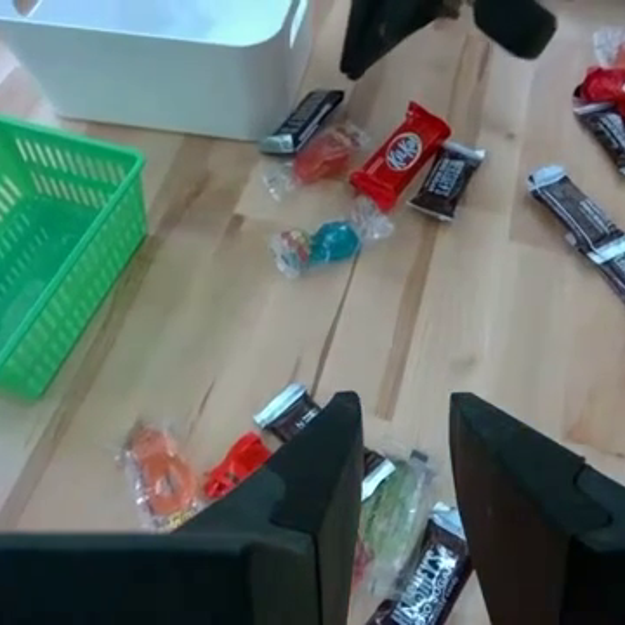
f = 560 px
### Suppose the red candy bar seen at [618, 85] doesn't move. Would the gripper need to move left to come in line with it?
no

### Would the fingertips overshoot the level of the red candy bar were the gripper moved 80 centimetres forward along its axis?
yes

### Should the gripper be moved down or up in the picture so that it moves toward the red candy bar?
up

